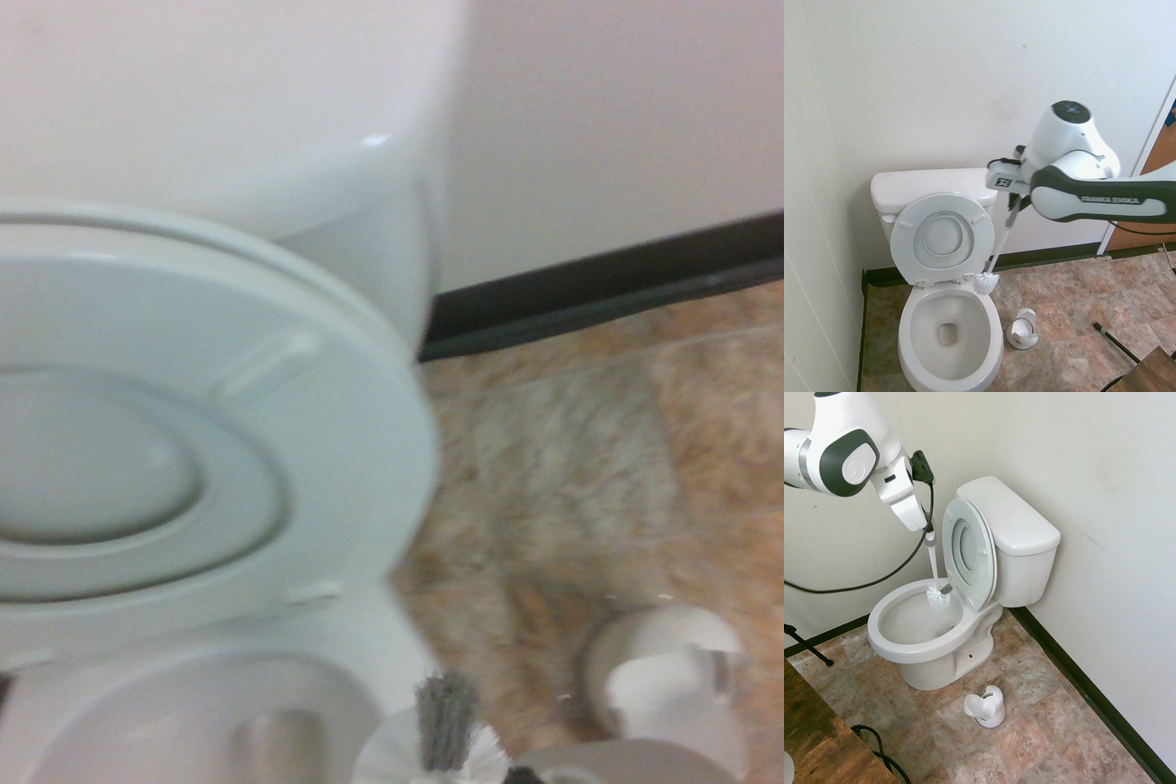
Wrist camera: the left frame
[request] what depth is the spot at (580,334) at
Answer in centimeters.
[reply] Roughly 108.3 centimeters.
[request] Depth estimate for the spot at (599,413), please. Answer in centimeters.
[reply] It's about 105.4 centimeters away.
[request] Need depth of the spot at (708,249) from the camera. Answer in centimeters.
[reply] I'd say 108.0 centimeters.
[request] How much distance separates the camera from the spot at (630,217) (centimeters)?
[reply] About 100.3 centimeters from the camera.
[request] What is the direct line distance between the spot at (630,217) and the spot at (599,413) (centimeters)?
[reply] Somewhere around 20.4 centimeters.
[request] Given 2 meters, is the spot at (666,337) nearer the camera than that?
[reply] Yes
